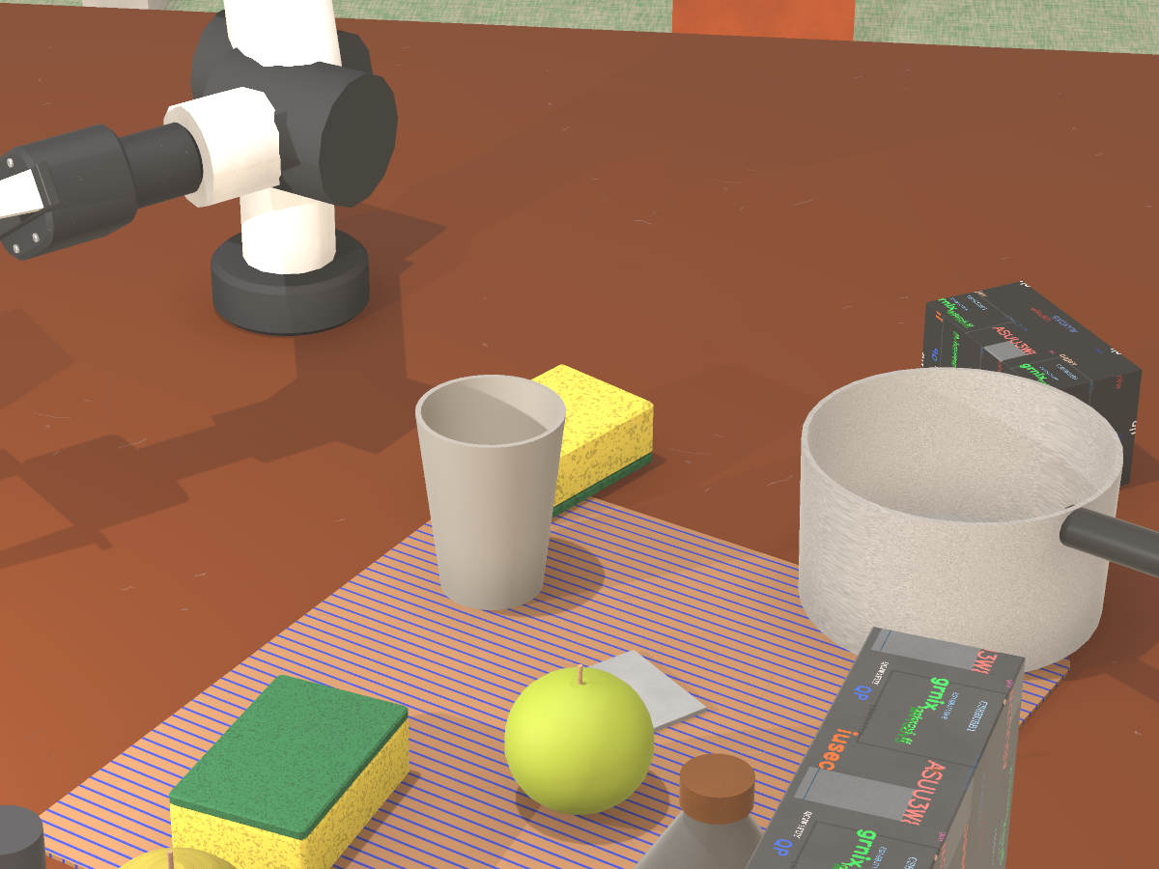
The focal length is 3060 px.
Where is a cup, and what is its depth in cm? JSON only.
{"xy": [491, 485], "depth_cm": 160.3}
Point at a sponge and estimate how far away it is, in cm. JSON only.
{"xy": [293, 777], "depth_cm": 145.1}
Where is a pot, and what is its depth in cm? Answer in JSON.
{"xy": [964, 475], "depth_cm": 172.5}
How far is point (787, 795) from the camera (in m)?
1.016
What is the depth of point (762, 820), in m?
1.490
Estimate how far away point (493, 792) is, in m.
1.508
